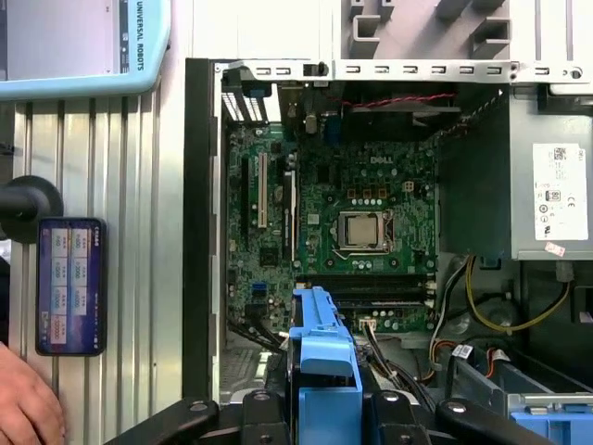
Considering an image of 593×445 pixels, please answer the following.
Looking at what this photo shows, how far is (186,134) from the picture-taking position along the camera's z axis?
10.89 inches

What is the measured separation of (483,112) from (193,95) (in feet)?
0.85

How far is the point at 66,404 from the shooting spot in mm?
443

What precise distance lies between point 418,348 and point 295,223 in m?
0.22

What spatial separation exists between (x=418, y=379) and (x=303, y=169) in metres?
0.29

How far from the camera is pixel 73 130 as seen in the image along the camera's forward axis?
1.483 feet

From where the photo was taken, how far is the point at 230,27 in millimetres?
454

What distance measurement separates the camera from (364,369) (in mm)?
138

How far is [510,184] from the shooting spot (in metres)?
0.29

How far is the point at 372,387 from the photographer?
0.414 feet

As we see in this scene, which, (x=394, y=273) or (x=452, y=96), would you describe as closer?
(x=452, y=96)

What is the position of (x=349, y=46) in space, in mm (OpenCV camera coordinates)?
(64, -216, 437)

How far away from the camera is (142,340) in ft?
1.46

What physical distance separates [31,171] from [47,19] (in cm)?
18.2

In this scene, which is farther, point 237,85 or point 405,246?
point 405,246

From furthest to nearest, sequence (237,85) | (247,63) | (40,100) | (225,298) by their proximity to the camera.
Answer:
1. (40,100)
2. (225,298)
3. (237,85)
4. (247,63)

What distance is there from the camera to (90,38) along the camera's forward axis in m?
0.43

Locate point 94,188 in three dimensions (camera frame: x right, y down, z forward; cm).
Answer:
(-25.0, -4.7, 44.9)

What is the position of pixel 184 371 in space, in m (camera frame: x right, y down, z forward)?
(-0.083, 0.108, 0.271)

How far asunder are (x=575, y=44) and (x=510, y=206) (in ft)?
1.04

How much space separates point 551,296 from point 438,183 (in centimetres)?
17.0

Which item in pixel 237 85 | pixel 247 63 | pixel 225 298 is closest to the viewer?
pixel 247 63

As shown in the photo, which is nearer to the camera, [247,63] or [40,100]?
[247,63]
